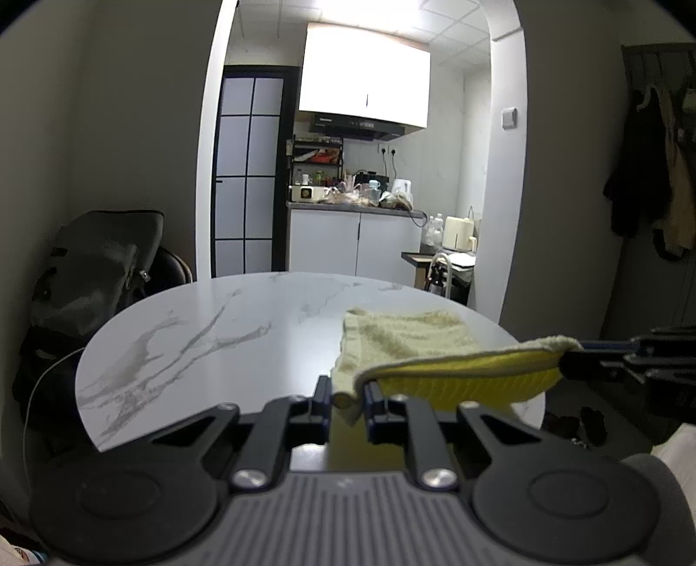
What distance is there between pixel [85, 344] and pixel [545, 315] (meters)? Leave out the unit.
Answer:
1.71
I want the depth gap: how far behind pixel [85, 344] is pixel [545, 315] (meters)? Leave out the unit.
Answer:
0.75
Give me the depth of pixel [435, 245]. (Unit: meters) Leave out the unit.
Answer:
2.47
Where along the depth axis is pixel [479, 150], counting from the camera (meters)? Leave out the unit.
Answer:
2.39
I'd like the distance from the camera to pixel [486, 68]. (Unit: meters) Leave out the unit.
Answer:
2.04
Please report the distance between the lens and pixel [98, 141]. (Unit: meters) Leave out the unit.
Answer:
0.68
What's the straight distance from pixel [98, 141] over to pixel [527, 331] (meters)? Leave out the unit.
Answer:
1.85
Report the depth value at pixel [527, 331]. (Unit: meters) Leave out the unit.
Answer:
1.31
